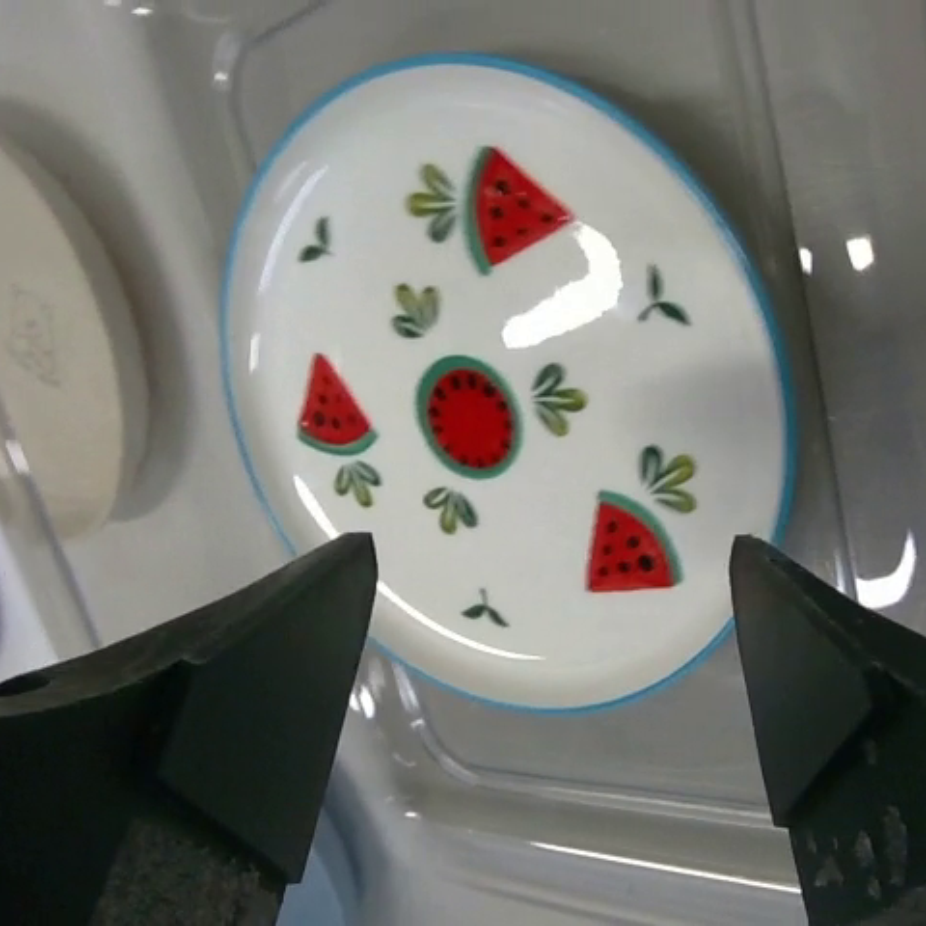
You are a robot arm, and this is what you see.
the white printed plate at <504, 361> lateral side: Left
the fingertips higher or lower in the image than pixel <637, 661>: Higher
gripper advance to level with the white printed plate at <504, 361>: 0.092m
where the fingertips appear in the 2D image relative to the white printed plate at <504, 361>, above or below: Below
